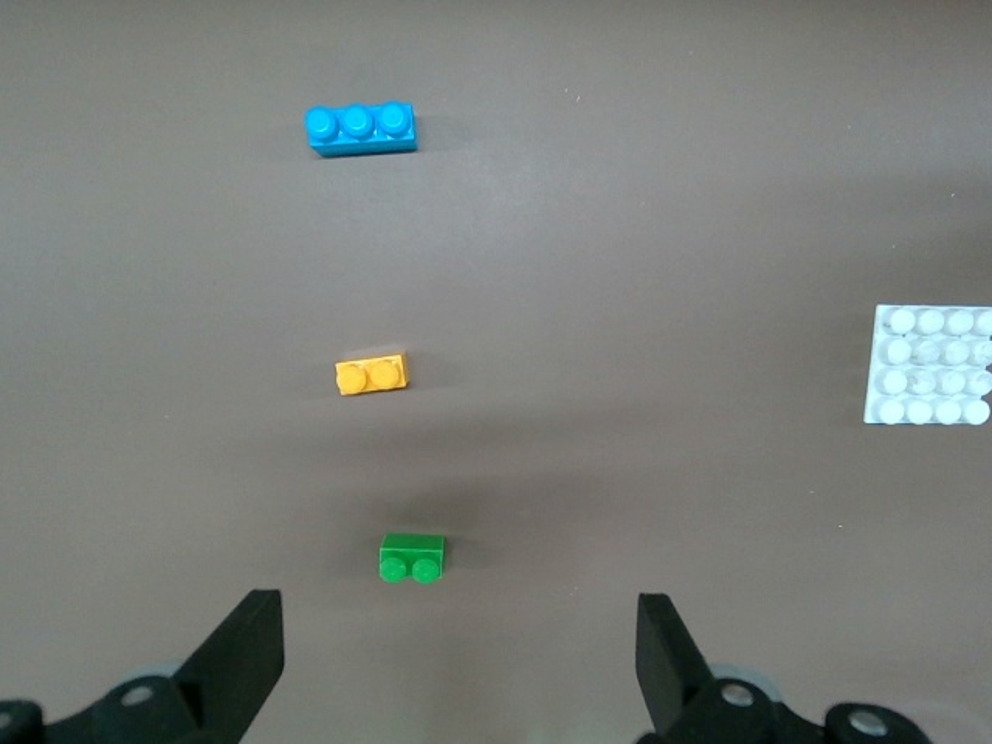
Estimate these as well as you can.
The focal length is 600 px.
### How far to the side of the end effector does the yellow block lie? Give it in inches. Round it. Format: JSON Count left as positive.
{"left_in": 4}

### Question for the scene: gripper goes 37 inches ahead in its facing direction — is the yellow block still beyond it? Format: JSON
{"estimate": false}

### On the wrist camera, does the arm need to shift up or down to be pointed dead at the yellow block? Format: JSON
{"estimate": "up"}

